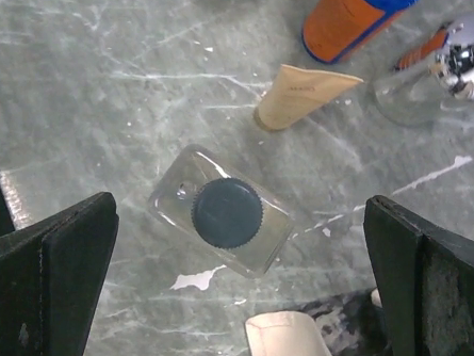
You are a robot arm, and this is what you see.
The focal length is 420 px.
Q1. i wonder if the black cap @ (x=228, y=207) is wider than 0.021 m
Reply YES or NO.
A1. YES

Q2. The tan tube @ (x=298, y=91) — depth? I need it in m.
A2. About 0.287 m

